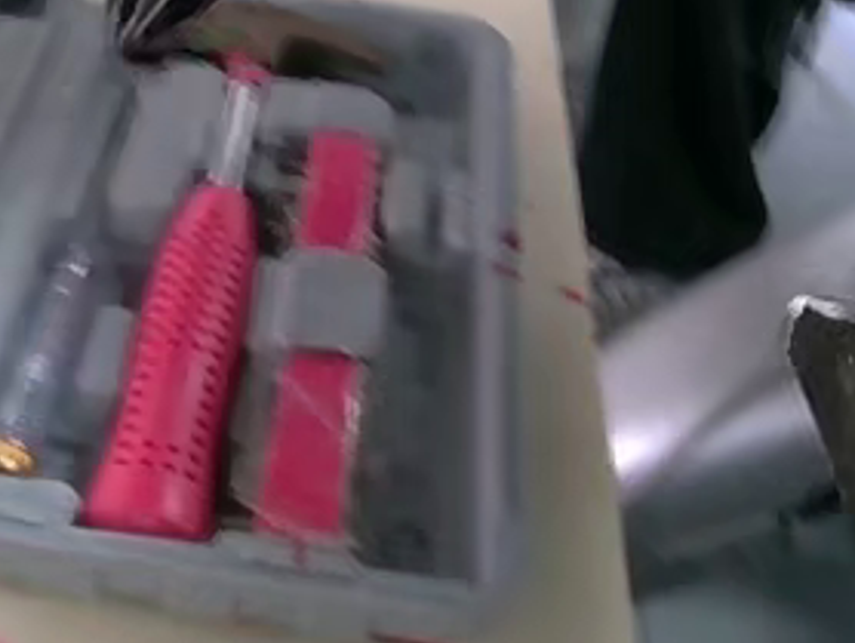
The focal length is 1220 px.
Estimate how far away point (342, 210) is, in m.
0.28
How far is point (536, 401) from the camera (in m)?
0.27
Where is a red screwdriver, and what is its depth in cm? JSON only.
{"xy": [164, 447], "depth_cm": 22.7}
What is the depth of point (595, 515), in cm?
25.1
